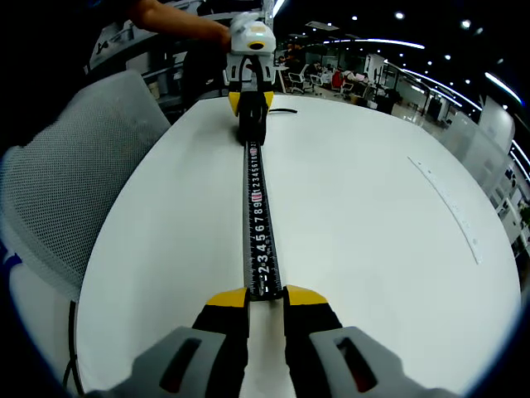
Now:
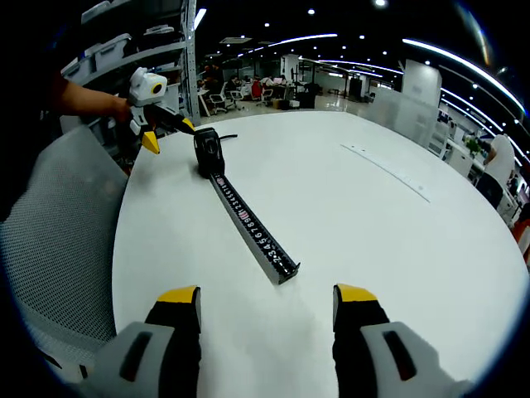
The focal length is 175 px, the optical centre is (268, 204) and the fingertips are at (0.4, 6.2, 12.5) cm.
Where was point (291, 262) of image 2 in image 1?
[278, 281]
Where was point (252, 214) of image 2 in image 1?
[265, 199]
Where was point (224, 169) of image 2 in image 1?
[265, 140]
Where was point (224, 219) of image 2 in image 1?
[236, 196]
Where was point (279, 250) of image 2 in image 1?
[272, 259]
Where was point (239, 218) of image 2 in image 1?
[250, 199]
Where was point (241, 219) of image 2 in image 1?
[251, 200]
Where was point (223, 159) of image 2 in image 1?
[265, 127]
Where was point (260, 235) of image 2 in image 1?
[261, 229]
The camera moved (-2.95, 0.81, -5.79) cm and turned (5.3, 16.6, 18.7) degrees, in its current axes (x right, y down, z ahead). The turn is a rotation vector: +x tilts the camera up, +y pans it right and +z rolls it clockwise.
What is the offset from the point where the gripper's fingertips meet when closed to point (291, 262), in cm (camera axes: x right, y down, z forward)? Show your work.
In image 1: (278, 281)
Lens distortion: small
Without the rotation = (278, 281) rotated by (-5.3, -16.6, -18.7) degrees = (255, 302)
Disparity in y = 302 - 262 = 40 px
Pixels from centre = 302 - 204 = 98 px
Depth = (focal length * move down - pixels from centre * move ahead) / disparity = (175 * 0.81 - 98 * (-5.79)) / 40 = (141.75 - (-567.42)) / 40 = 709.17 / 40 = 17.7 cm
Right of the camera ~ 2.4 cm
Down from the camera ~ 6.1 cm
From the fingertips = (right, down, depth) - fingertips = (2.4, 6.1, 17.7) - (0.4, 6.2, 12.5) = (2.0, -0.1, 5.2) cm
Between the fingers? no
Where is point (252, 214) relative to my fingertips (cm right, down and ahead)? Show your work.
In image 1: (265, 199)
Lens distortion: small
Without the rotation = (265, 199) rotated by (-5.3, -16.6, -18.7) degrees = (215, 225)
Disparity in x = 215 - 252 = -37 px
Pixels from centre = 215 - 268 = -53 px
Depth = (focal length * move right - pixels from centre * move ahead) / disparity = (175 * (-2.95) - (-53) * (-5.79)) / (-37) = (-516.25 - 306.87) / (-37) = -823.12 / (-37) = 22.2 cm
Right of the camera = (x - centre x) * depth / focal length = (252 - 268) * 22.2 / 175 = -2.0 cm
Down from the camera = (y - centre y) * depth / focal length = (214 - 204) * 22.2 / 175 = 1.3 cm
From the fingertips = (right, down, depth) - fingertips = (-2.0, 1.3, 22.2) - (0.4, 6.2, 12.5) = (-2.4, -4.9, 9.7) cm
Between the fingers? no
